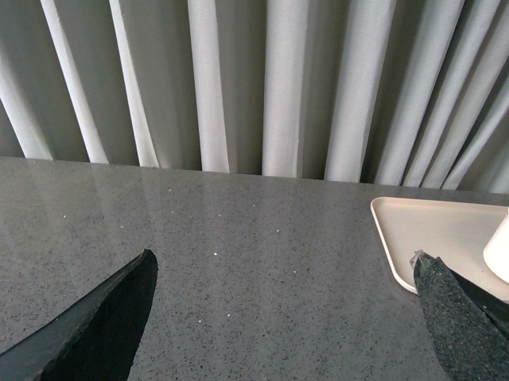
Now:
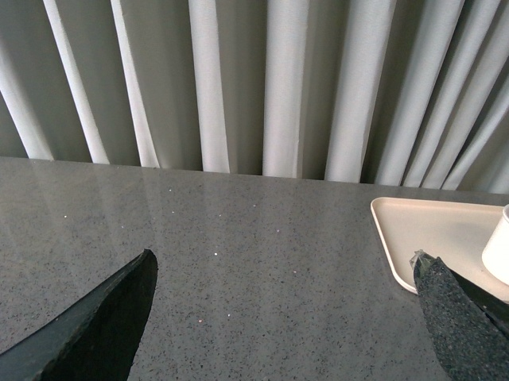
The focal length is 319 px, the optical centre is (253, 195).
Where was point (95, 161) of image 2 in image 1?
[93, 161]
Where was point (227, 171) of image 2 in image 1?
[227, 171]
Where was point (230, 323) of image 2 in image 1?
[229, 323]
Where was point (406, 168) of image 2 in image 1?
[406, 168]
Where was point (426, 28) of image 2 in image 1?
[426, 28]
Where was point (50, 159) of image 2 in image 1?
[49, 158]
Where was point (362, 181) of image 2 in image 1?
[362, 181]
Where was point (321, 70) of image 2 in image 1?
[321, 69]
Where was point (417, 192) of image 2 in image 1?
[417, 192]
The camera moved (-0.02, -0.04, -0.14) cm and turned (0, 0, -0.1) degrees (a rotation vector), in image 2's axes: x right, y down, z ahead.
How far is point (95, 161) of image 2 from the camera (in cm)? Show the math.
Match in image 1: (93, 161)
Lens distortion: small
With the camera's turn undone = (93, 161) rotated by (0, 0, 0.1) degrees = (93, 161)
Parallax in x = 93 - 95 = -2 px, too small to triangulate
Depth: about 70.2 cm
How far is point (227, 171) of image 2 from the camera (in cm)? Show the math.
Match in image 1: (227, 171)
Lens distortion: small
With the camera's turn undone = (227, 171) rotated by (0, 0, 0.1) degrees = (227, 171)
Parallax in x = 227 - 227 = 0 px, too small to triangulate
Depth: about 67.8 cm
